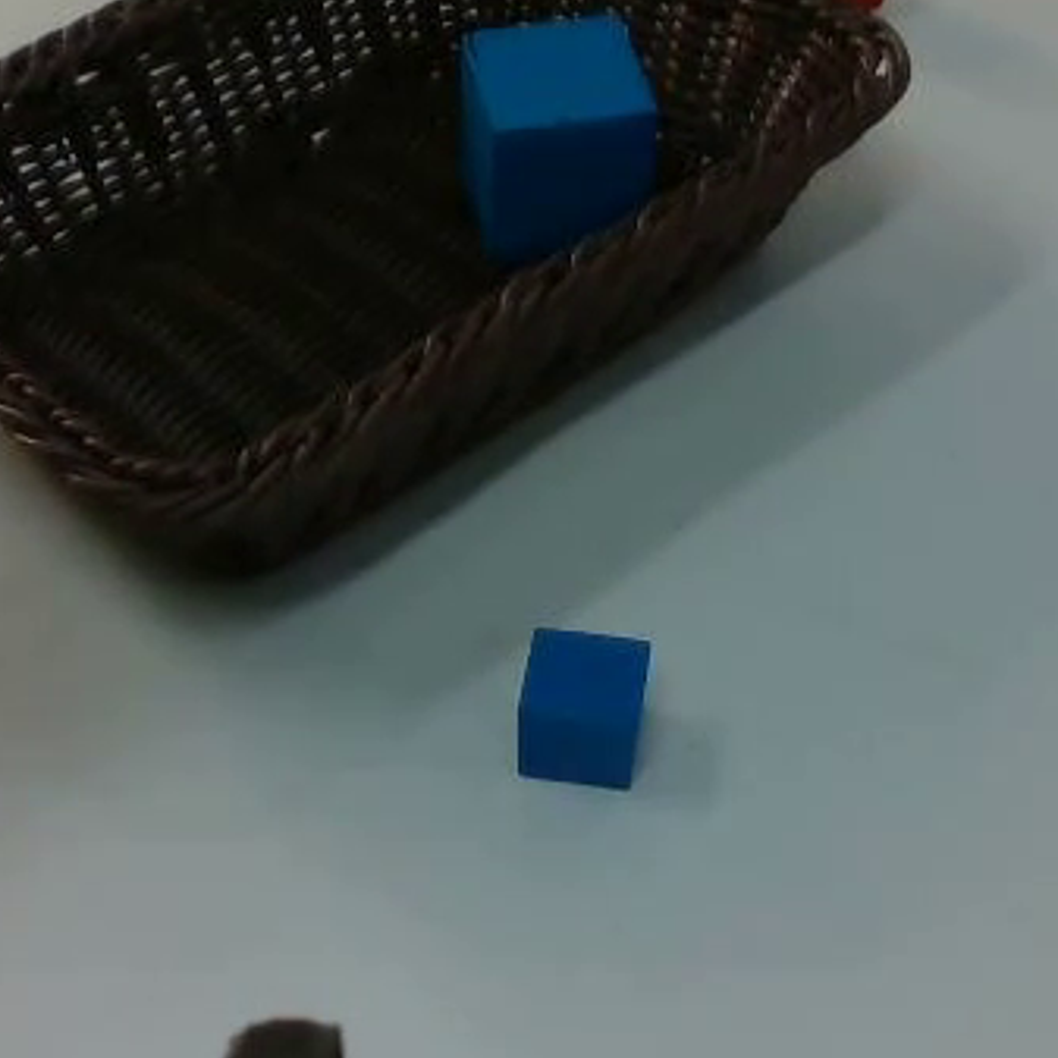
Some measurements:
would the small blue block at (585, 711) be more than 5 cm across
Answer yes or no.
no

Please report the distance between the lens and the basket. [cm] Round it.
48 cm

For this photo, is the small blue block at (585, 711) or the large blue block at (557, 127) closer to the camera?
the small blue block

